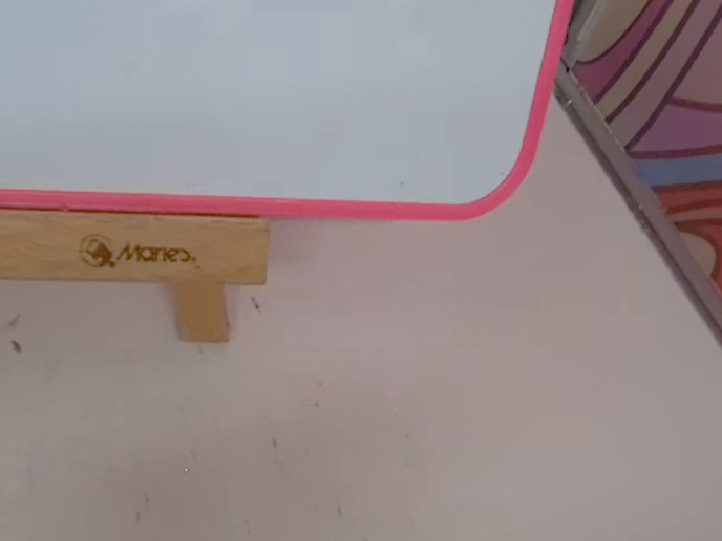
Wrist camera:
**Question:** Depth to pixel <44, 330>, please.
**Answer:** 261mm

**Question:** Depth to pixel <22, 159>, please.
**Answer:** 226mm

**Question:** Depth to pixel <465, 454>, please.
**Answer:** 278mm

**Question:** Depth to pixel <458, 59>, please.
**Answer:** 262mm

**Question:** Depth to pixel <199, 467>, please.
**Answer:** 244mm

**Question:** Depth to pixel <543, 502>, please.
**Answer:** 274mm

